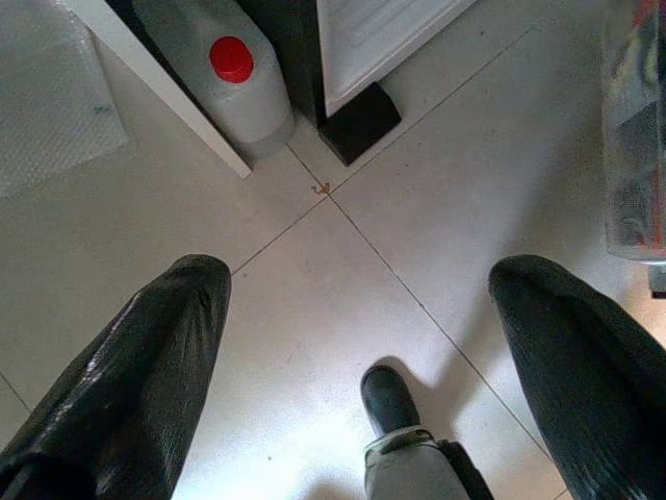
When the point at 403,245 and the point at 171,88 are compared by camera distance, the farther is the point at 403,245.
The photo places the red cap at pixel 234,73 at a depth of 45 cm.
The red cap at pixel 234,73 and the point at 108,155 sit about 33 cm from each other.
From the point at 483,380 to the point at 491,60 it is 49 cm.
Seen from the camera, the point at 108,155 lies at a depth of 66 cm.
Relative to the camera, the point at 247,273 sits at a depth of 65 cm.
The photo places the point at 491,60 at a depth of 67 cm.
